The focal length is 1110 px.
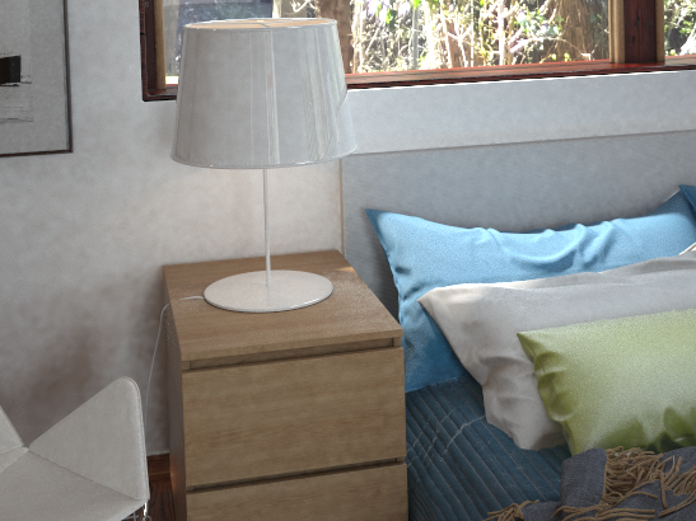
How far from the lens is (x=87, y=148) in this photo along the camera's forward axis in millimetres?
2643

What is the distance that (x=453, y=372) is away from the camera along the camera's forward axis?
2.55 metres

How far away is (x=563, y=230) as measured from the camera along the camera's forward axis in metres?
2.79

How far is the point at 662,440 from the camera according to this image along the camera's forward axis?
214cm

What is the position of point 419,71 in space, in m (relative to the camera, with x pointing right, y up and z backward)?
(0.19, 0.49, -2.92)

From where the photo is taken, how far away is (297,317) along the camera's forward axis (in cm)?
234

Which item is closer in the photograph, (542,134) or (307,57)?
(307,57)

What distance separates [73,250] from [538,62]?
1303mm

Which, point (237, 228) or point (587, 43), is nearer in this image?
point (237, 228)

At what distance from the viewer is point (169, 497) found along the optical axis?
277 cm

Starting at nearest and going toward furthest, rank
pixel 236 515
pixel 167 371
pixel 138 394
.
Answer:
pixel 138 394 → pixel 236 515 → pixel 167 371

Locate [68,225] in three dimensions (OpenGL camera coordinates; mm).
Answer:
(-659, 84, -2681)

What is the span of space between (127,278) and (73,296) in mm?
131

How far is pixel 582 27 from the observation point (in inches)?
117

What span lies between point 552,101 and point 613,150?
21cm

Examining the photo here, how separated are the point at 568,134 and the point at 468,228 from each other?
1.32ft

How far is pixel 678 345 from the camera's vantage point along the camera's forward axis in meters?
2.22

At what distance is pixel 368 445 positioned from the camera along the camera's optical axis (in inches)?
90.1

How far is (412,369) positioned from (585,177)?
2.46ft

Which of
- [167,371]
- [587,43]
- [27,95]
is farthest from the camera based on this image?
[587,43]

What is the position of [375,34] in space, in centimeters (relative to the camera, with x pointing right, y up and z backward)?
(7, 58, -286)

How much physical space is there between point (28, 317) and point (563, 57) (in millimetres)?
1521

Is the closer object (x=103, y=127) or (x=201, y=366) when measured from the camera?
(x=201, y=366)
